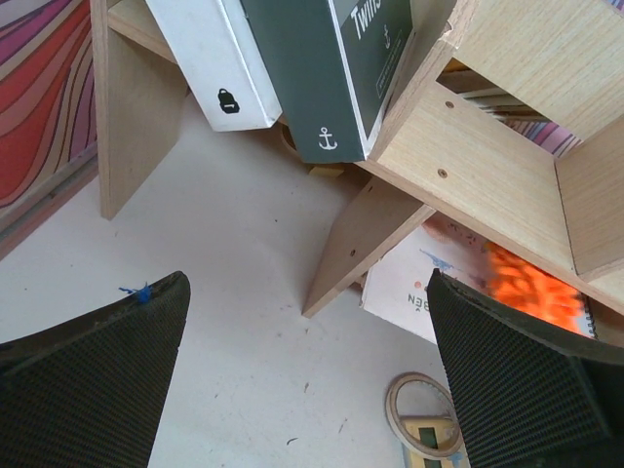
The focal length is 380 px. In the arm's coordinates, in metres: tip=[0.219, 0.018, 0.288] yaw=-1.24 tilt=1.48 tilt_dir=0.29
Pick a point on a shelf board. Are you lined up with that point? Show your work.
Shelf board: pixel (131, 19)
Where the gripper would land if lowered vertically: (193, 405)
Gap right in the picture ≈ -0.104 m
Gap up in the picture ≈ 0.168 m
Picture right, in the arm's axes = (cos(yaw), sin(yaw)) = (cos(-1.24), sin(-1.24)) = (0.325, -0.946)
Picture up, in the arm's axes = (-sin(yaw), cos(yaw)) = (0.946, 0.325)
Move = gap right × picture right + gap up × picture up = -0.104 × (0.325, -0.946) + 0.168 × (0.946, 0.325) = (0.125, 0.153) m
Goal = tip + move = (0.219, 0.018) + (0.125, 0.153) = (0.344, 0.171) m
Length of the move = √(0.125² + 0.153²) = 0.198 m
Lined up (within 0.02 m)? 0.198 ≥ 0.02, so no
